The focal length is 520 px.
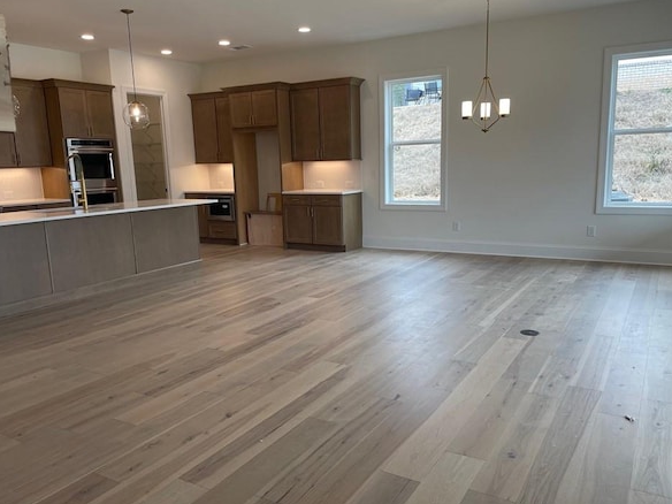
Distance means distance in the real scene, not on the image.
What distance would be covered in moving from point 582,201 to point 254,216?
495 cm

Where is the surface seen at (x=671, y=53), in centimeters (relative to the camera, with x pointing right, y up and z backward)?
(380, 225, -585)

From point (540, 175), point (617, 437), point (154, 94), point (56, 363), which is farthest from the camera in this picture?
point (154, 94)

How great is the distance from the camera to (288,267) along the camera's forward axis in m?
6.68

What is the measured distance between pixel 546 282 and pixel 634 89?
2.66m

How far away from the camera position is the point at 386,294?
16.9ft

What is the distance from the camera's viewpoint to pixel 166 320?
14.6 feet

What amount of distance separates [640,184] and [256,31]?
5183 mm

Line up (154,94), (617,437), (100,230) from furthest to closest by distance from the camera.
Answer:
(154,94) → (100,230) → (617,437)

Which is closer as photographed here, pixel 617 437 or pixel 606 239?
pixel 617 437

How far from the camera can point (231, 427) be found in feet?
8.52

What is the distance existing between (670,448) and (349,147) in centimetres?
605

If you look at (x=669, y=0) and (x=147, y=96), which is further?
(x=147, y=96)

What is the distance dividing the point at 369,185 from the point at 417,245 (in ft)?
3.82

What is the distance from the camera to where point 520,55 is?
6578 mm

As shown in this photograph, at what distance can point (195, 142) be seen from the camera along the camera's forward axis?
9127 mm

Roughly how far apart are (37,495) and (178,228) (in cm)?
458

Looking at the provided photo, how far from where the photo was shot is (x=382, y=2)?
18.8ft

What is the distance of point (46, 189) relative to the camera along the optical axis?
25.2ft

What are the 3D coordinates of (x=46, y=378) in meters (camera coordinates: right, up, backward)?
(-1.80, -0.79, -3.29)

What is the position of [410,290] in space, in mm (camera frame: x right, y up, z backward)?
(753, -391, -5280)

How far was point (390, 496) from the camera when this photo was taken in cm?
203

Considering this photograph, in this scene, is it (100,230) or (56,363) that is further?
(100,230)
